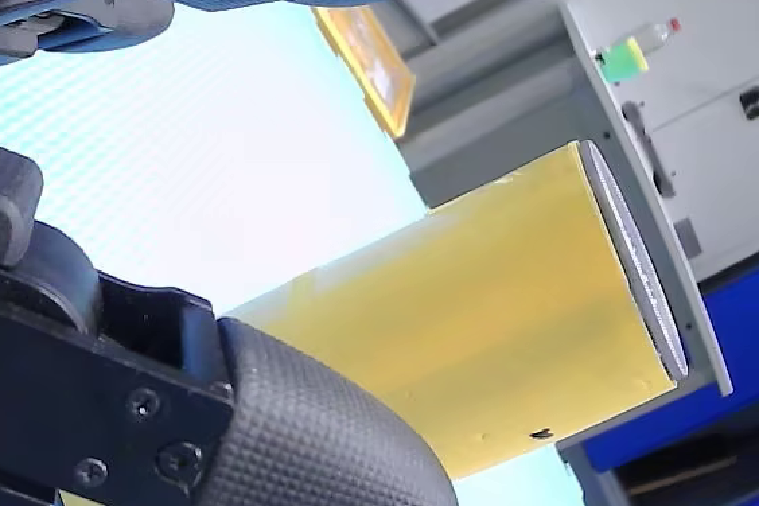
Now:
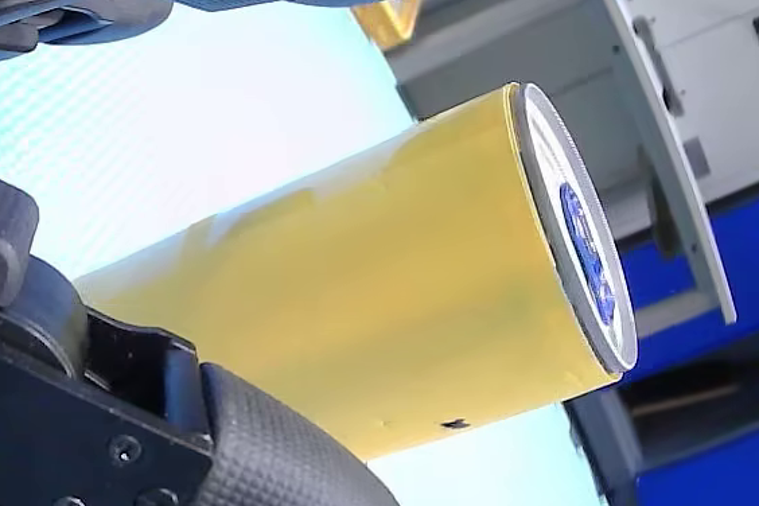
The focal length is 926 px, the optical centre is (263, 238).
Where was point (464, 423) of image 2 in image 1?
[549, 433]
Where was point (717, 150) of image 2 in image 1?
[710, 229]
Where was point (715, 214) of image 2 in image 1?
[707, 292]
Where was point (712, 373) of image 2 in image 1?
[709, 449]
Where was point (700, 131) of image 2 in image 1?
[691, 212]
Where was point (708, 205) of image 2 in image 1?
[700, 283]
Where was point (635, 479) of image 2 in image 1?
out of view
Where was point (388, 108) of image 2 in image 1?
[407, 196]
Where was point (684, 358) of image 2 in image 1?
[681, 437]
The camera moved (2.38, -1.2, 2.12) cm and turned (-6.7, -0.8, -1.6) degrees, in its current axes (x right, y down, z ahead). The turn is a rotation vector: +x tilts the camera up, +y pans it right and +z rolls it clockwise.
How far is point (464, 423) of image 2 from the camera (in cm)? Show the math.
In image 1: (549, 433)
Lens distortion: too large to triangulate
Depth ≈ 15.3 cm
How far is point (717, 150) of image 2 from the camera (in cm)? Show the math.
In image 1: (710, 229)
Lens distortion: too large to triangulate
Depth ≈ 232.1 cm
